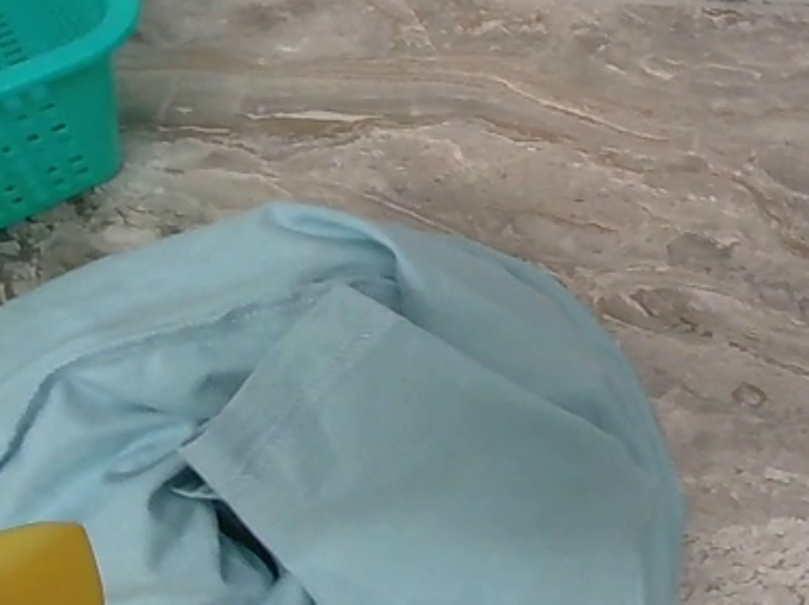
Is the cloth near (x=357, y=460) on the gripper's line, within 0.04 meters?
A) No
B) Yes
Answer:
A) No
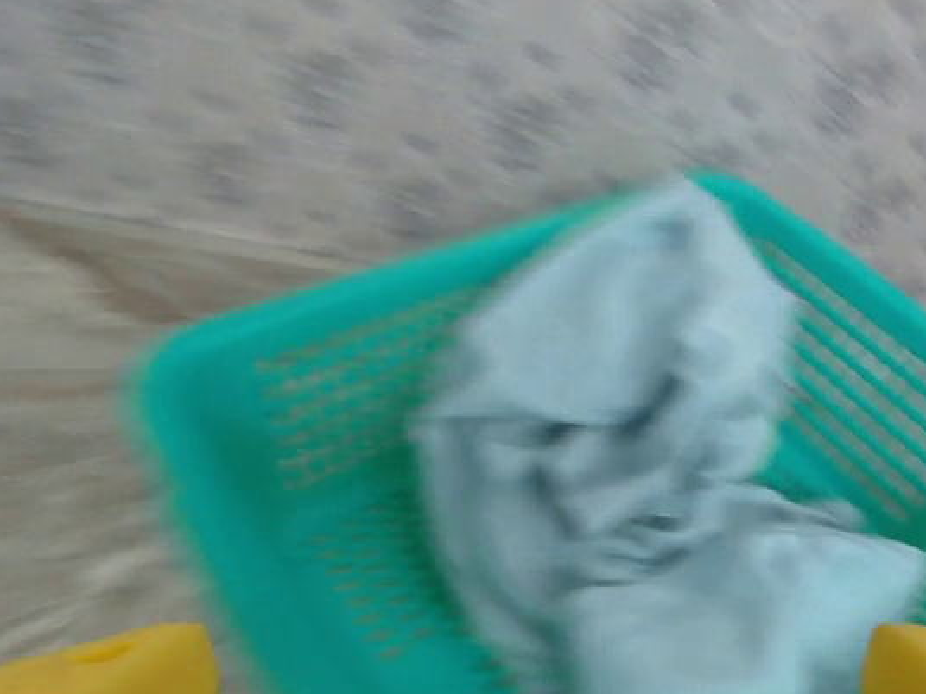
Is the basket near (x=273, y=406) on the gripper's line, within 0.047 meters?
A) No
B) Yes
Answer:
A) No
